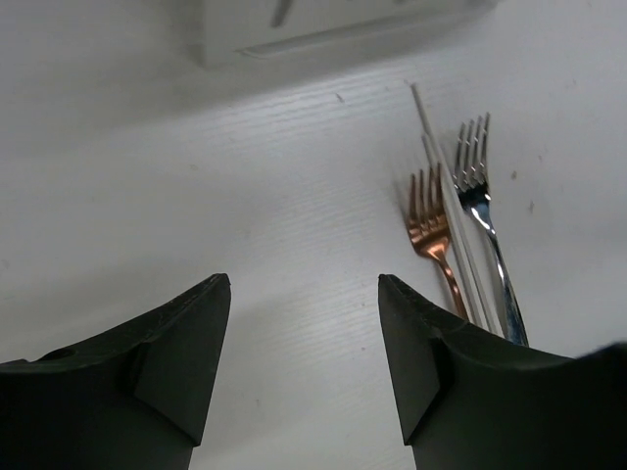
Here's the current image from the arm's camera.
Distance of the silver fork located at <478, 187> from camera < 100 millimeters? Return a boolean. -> false
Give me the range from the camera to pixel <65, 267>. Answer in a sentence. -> It's about 189 millimeters away.
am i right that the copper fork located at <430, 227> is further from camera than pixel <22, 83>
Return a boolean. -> true
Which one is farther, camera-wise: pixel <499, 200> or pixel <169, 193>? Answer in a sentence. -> Pixel <499, 200> is more distant.
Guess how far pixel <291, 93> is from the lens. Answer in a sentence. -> I'd say 209 millimeters.
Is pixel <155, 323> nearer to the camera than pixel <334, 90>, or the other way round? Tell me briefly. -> Should be pixel <155, 323>.
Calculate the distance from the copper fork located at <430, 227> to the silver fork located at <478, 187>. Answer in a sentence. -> It's about 43 millimeters.
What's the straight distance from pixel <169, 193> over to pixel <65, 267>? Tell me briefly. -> 63 millimeters
